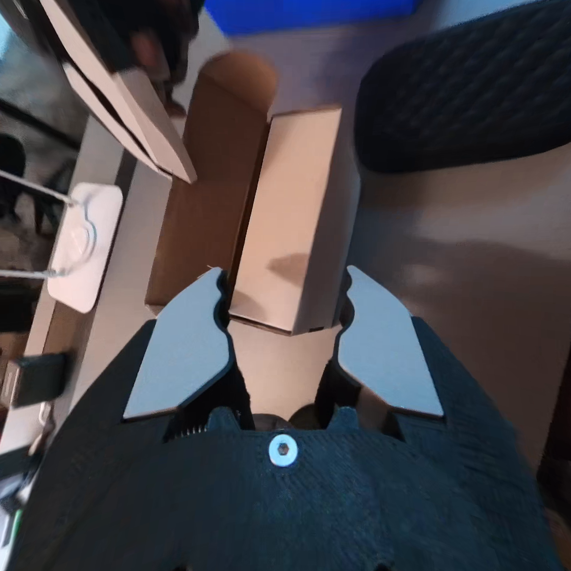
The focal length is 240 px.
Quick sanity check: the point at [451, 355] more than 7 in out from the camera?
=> nope
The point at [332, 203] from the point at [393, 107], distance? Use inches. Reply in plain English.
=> Between the point at [332, 203] and the point at [393, 107], the distance is 5.5 in.
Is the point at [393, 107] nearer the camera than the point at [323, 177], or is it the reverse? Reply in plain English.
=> The nearer to the camera, of the point at [393, 107] and the point at [323, 177], is the point at [323, 177].
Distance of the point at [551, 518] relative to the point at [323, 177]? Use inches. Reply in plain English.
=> Measured in 3D, the distance from the point at [323, 177] to the point at [551, 518] is 11.3 in.
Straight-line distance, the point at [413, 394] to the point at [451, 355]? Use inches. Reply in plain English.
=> Straight-line distance, the point at [413, 394] to the point at [451, 355]: 0.9 in.
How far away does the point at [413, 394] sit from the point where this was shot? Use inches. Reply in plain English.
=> The range from the camera to the point at [413, 394] is 2.5 in.
